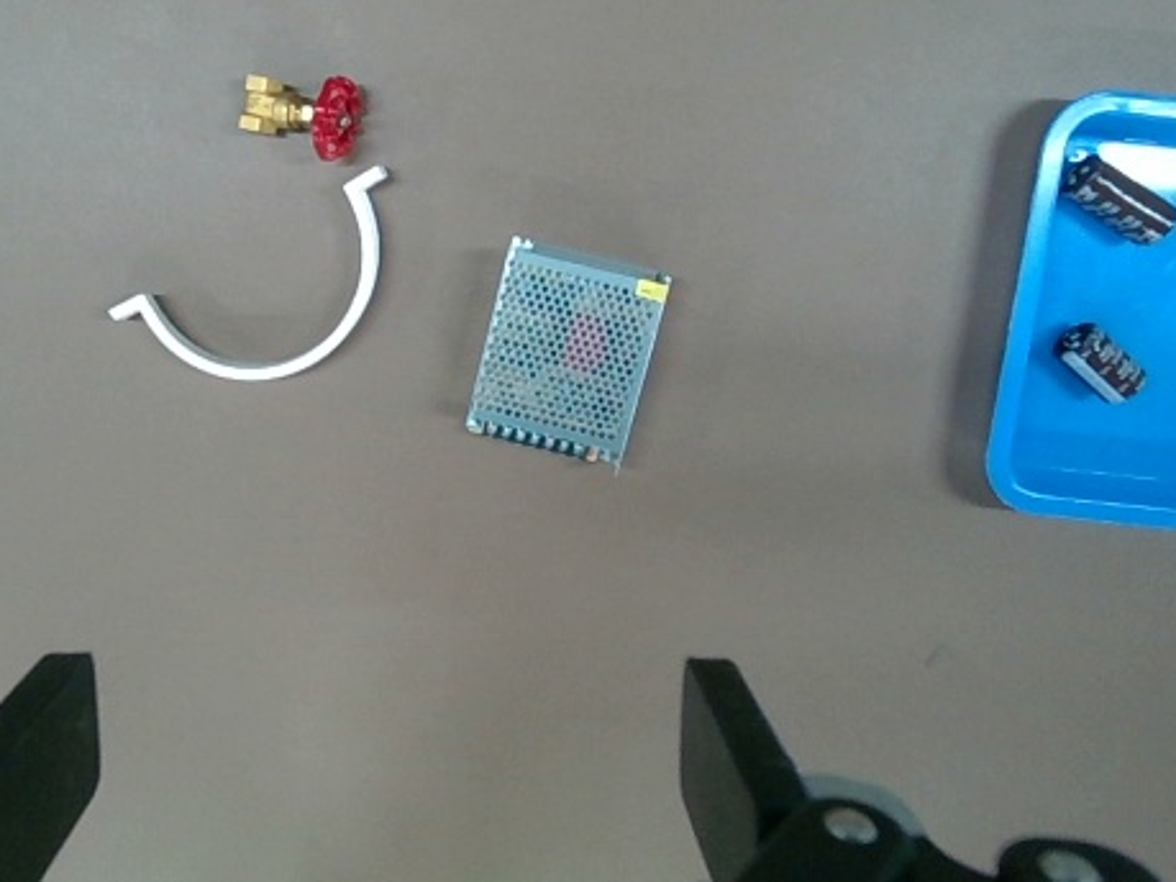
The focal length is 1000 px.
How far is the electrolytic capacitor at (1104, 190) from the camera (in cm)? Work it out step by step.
True size ≈ 6.9 cm
Edge pixels: (1069, 167), (1167, 232)
Size in pixels = √((1167 - 1069)² + (232 - 167)²) = 118 px
Depth = focal length · true size / size in pixels = 1000 · 6.9 / 118 = 58.5 cm
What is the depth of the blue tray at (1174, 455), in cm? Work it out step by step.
True size ≈ 26.3 cm
Edge pixels: (1122, 522), (1157, 98)
Size in pixels = √((1157 - 1122)² + (522 - 98)²) = 425 px
Depth = focal length · true size / size in pixels = 1000 · 26.3 / 425 = 61.9 cm
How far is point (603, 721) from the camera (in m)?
0.686
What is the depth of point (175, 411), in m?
0.665
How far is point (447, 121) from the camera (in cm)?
63.4
